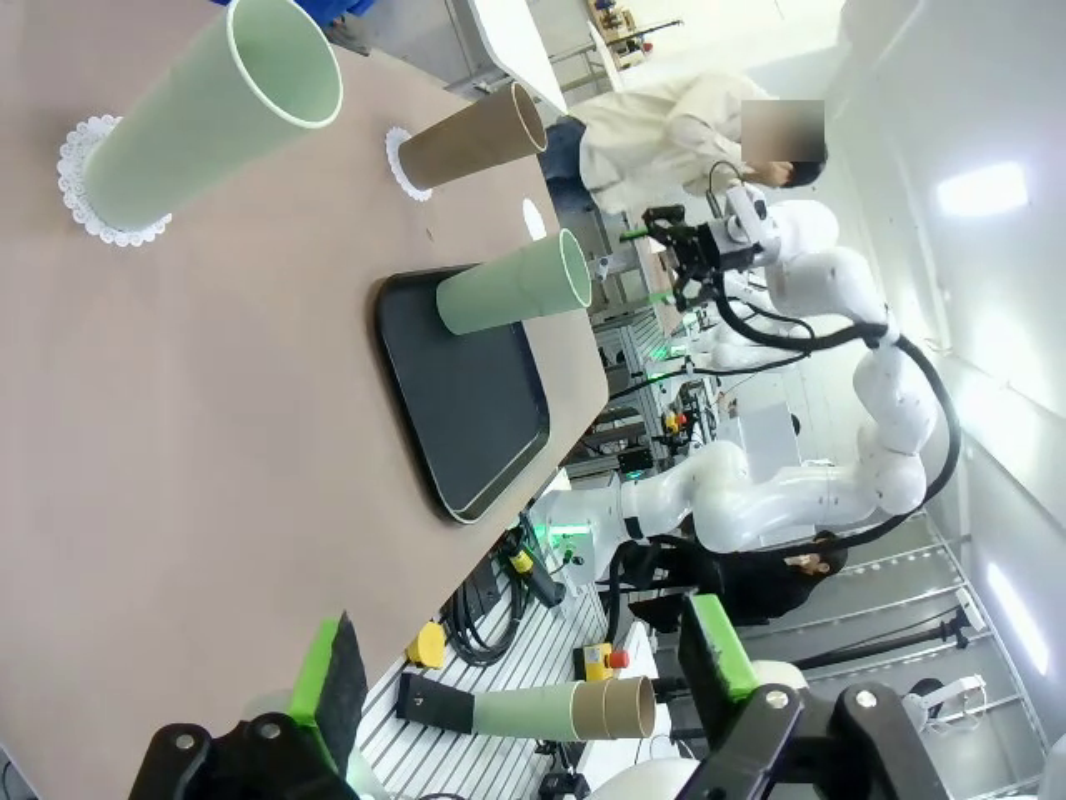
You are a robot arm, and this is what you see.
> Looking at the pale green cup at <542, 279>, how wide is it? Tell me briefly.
I'd put it at 2.8 inches.
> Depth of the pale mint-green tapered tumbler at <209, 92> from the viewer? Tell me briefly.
About 8.8 inches from the camera.
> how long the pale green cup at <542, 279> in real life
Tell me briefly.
6.6 inches.
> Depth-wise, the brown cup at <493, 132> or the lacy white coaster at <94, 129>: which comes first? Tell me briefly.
The lacy white coaster.
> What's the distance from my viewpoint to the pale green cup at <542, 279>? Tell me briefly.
The pale green cup at <542, 279> sits about 23.5 inches away.
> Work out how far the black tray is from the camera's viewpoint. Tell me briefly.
I'd estimate 27.0 inches.
